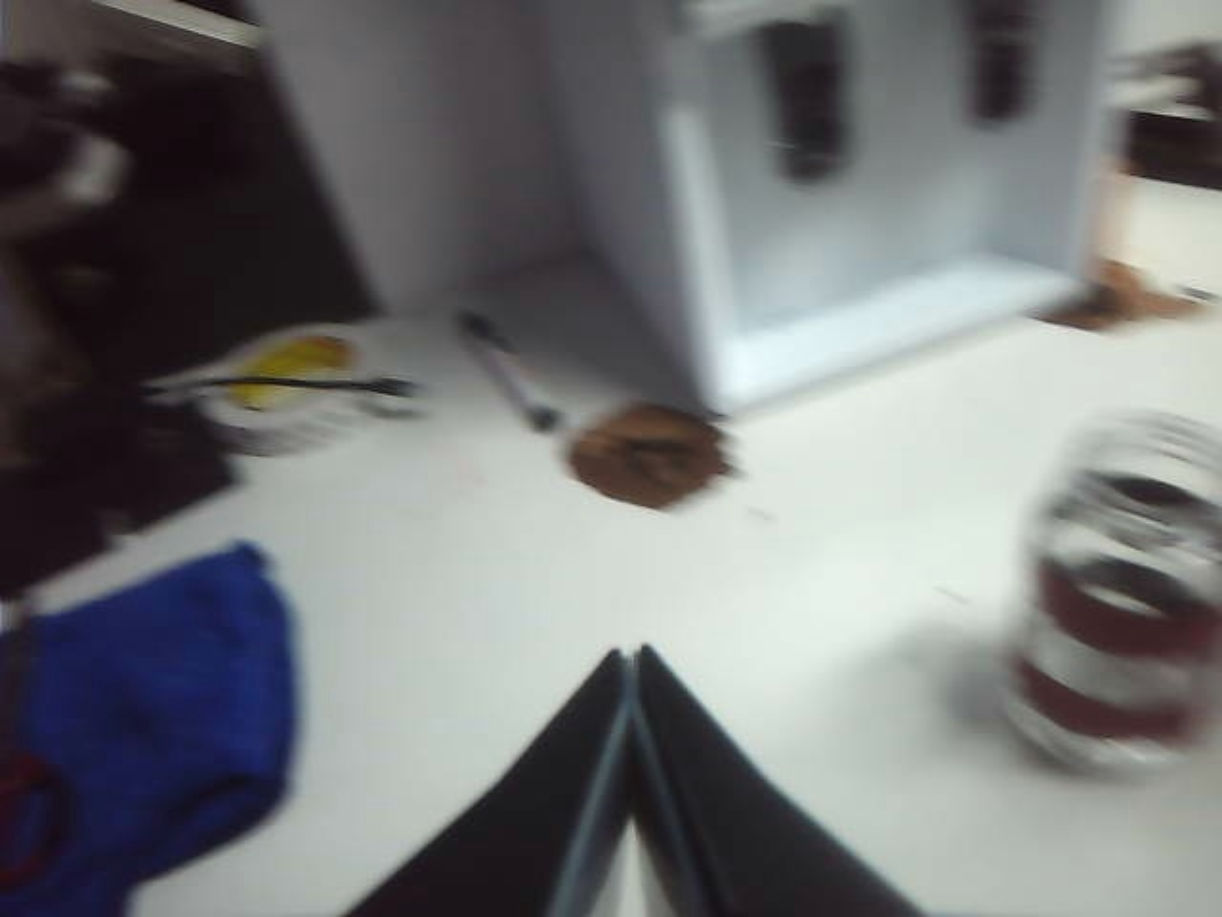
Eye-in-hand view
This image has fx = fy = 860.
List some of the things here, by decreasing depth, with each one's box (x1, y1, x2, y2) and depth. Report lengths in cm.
- yellow object: [227, 336, 355, 411], 62.3 cm
- brown leather piece: [1043, 262, 1203, 331], 53.6 cm
- white box: [544, 0, 1123, 413], 52.9 cm
- brown leather piece: [569, 405, 729, 510], 50.7 cm
- blue cloth: [0, 546, 294, 917], 40.7 cm
- red-handled scissors: [0, 600, 69, 890], 39.1 cm
- glass jar: [1006, 415, 1222, 772], 27.8 cm

